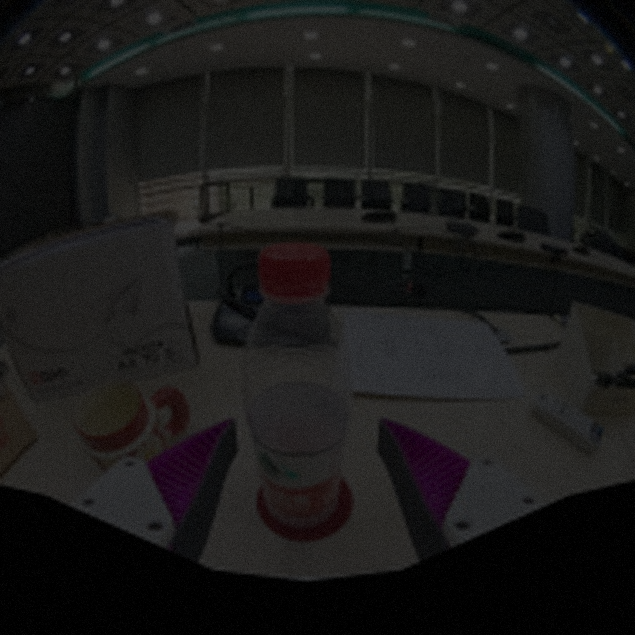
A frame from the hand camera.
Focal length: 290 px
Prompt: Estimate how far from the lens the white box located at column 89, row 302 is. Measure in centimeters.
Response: 28.8 cm, roughly.

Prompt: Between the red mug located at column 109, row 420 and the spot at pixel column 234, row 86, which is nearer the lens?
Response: The red mug located at column 109, row 420 sits closer.

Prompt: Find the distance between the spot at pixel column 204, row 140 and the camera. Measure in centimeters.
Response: Roughly 376.6 cm from the viewpoint.

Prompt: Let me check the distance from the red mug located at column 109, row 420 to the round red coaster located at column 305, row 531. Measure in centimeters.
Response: ~19.6 cm

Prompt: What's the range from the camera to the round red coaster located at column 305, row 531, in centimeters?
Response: About 20.6 cm from the camera.

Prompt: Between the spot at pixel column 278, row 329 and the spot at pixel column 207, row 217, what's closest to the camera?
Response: The spot at pixel column 278, row 329, by the look of it.

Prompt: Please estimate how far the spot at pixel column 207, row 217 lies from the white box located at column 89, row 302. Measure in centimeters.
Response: My estimate is 390.4 cm.

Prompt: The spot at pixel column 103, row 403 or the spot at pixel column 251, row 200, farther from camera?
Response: The more distant is the spot at pixel column 251, row 200.

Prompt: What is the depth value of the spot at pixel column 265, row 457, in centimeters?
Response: Close to 16.1 cm.

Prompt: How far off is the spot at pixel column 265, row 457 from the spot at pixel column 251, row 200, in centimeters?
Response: About 459.4 cm apart.

